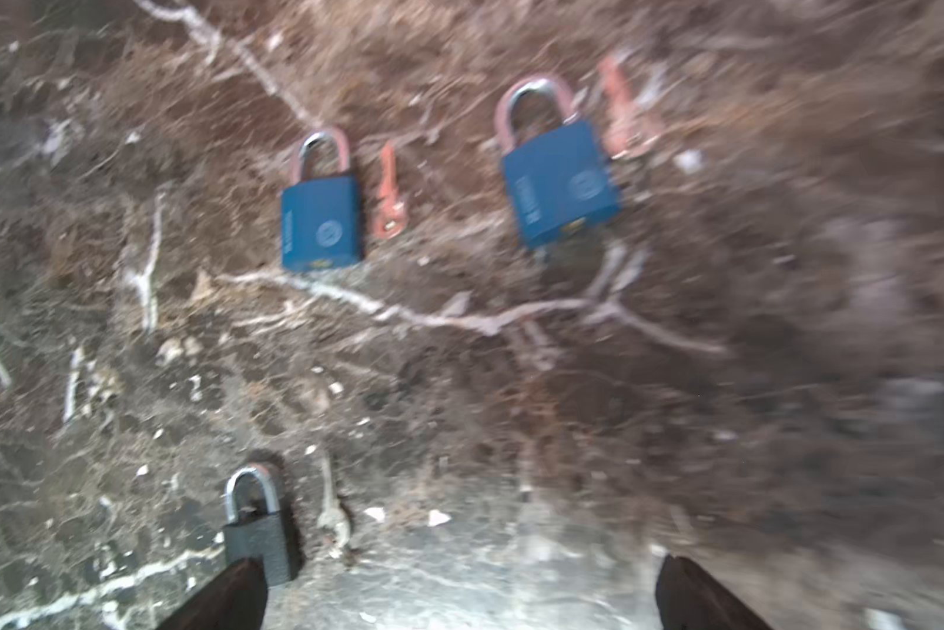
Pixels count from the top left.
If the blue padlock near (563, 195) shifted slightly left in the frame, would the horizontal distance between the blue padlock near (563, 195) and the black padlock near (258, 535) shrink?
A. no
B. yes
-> B
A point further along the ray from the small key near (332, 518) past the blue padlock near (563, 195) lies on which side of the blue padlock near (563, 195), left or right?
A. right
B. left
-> A
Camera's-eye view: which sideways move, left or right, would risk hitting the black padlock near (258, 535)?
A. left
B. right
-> A
